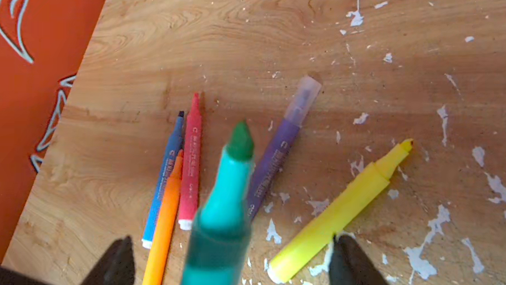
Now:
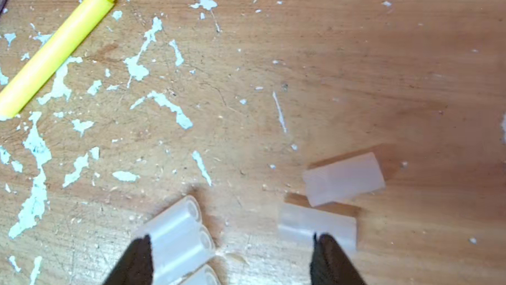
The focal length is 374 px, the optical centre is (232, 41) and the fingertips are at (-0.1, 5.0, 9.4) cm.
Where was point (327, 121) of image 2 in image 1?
out of view
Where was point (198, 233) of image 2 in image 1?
out of view
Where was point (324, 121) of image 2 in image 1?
out of view
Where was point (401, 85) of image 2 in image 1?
out of view
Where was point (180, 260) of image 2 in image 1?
out of view
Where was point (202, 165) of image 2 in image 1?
out of view
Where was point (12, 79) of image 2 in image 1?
[287, 242]
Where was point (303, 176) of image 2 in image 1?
out of view
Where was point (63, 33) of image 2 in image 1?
[337, 205]
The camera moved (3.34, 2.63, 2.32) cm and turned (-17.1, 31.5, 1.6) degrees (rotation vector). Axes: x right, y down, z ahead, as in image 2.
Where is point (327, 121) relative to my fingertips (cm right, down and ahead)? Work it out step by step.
In image 1: out of view, so can't triangulate
Depth: about 19.1 cm
Right of the camera: about 4.9 cm
Down from the camera: about 3.8 cm
Offset = (right, down, depth) - fingertips = (4.9, 3.8, 19.1) - (-0.1, 5.0, 9.4) = (5.0, -1.2, 9.7) cm
Between the fingers? no
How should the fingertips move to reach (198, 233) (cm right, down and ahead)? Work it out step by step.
In image 1: out of view, so can't triangulate
Depth: about 18.7 cm
Right of the camera: about -1.7 cm
Down from the camera: about 9.0 cm
Offset = (right, down, depth) - fingertips = (-1.7, 9.0, 18.7) - (-0.1, 5.0, 9.4) = (-1.6, 4.0, 9.3) cm
Between the fingers? no
